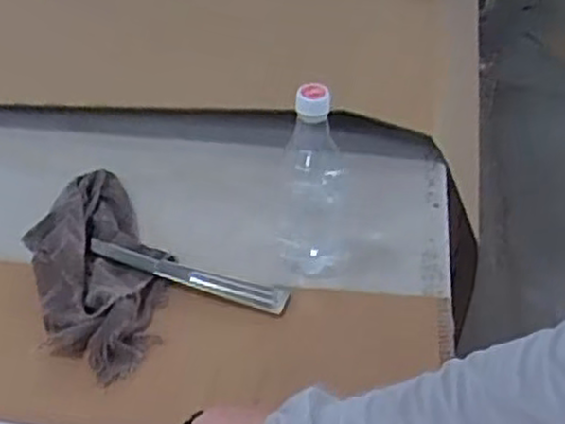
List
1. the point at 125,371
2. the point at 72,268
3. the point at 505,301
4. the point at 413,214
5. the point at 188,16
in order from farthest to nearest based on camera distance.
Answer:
1. the point at 505,301
2. the point at 188,16
3. the point at 413,214
4. the point at 72,268
5. the point at 125,371

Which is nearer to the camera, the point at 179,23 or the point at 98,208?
the point at 98,208

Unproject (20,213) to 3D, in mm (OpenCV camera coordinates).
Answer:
(-337, 2, 976)

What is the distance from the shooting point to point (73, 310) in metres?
0.74

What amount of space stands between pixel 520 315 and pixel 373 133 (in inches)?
38.24

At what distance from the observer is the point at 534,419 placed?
44.2 centimetres

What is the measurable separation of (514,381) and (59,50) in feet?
4.00

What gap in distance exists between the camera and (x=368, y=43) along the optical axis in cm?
129.4

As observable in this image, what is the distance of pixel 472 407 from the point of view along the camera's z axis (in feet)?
1.51

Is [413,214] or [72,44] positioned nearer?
[413,214]

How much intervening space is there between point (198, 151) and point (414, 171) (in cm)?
27.2

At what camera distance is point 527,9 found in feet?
8.51

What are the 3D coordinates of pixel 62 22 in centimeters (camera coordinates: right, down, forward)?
(-40.5, -35.1, 140.0)

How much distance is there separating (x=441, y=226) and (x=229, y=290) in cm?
25.5

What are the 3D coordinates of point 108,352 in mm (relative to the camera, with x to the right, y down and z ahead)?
(-160, 129, 696)

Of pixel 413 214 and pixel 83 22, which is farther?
pixel 83 22

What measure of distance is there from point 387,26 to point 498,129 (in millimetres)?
830

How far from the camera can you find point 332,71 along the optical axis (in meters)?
1.35

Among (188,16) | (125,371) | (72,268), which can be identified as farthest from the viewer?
(188,16)

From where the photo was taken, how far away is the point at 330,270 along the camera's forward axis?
2.606 ft

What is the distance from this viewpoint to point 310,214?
80.4cm

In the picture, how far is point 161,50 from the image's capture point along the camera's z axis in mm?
1408

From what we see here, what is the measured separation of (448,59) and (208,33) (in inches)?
17.16
